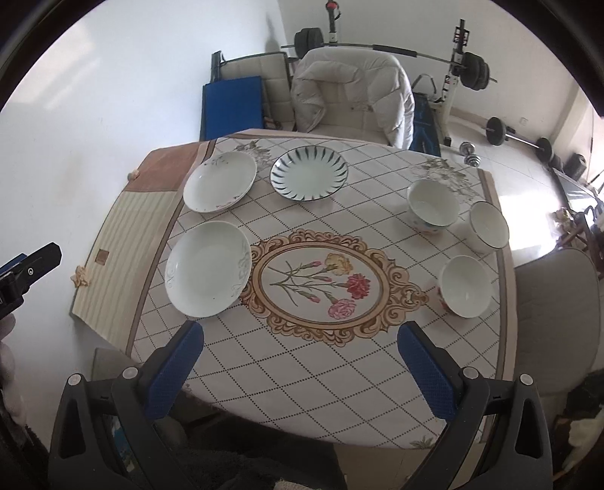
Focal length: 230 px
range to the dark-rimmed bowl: 39.3cm
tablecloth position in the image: <302, 377>
